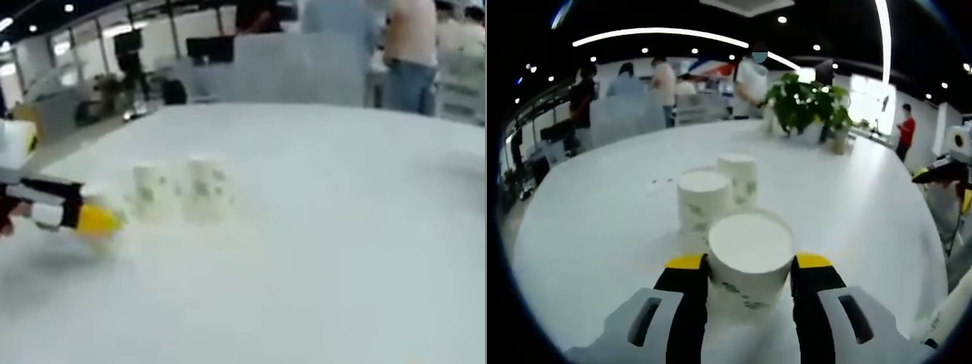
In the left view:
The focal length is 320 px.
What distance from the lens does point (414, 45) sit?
1867 millimetres

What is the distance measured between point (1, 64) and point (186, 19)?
3465 millimetres

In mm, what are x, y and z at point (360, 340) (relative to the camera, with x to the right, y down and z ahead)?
(102, 122, 231)

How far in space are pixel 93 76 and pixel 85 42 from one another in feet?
2.427

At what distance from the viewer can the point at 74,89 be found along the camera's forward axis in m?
4.861

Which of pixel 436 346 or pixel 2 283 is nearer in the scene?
pixel 436 346

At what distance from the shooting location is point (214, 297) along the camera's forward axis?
29.0 centimetres

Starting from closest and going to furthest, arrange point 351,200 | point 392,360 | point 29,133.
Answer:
point 392,360, point 29,133, point 351,200

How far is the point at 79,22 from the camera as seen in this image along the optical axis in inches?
194.84

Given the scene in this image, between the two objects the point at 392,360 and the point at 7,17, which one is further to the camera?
the point at 7,17

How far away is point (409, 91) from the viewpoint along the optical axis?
2.038 m

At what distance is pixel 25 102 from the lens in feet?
14.722

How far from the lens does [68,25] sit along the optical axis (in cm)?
489.1

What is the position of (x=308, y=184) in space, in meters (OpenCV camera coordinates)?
(0.103, 0.002, 0.504)

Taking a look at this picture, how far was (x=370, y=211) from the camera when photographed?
0.419 metres

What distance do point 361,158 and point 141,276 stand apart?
0.466 m

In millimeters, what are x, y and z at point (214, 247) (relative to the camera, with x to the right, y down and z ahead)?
(-31, 74, 366)

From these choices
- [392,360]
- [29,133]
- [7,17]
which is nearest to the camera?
[392,360]

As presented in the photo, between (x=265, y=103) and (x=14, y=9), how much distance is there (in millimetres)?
5460

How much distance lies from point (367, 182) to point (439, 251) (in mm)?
192

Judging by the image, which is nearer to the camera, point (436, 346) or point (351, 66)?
point (436, 346)

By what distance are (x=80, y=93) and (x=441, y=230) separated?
5701mm

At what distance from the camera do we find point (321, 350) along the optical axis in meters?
0.226
